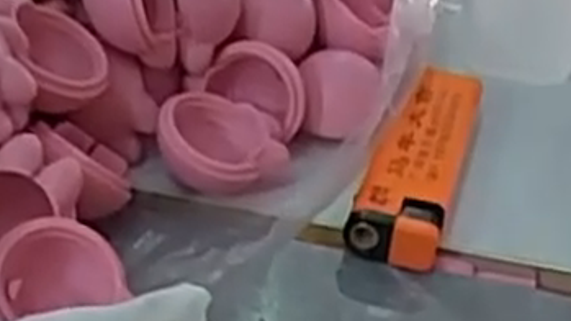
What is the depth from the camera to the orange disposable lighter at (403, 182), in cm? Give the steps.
Opposite edges: (446, 70), (383, 262)
Physical span across the line of sight ~ 5.4 cm
Span in pixels = sqrt((446 - 383)**2 + (262 - 70)**2) = 202 px
Focal length ~ 1170 px
Distance from the camera = focal length * physical span / span in pixels = 1170 * 5.4 / 202 = 31.3 cm
